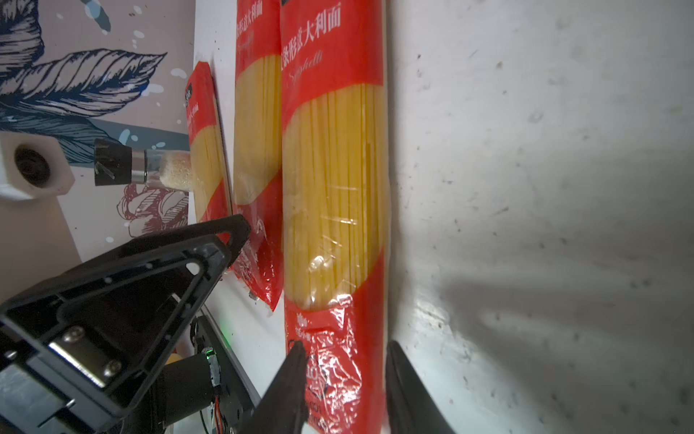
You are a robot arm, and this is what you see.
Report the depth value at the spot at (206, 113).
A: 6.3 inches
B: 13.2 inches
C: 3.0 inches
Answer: B
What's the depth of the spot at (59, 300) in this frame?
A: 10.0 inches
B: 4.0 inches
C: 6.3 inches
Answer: B
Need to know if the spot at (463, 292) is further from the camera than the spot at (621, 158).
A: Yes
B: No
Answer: A
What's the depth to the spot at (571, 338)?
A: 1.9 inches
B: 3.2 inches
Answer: B
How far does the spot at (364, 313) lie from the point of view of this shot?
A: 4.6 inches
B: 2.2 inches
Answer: A
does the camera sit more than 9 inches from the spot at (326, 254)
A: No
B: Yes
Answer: A
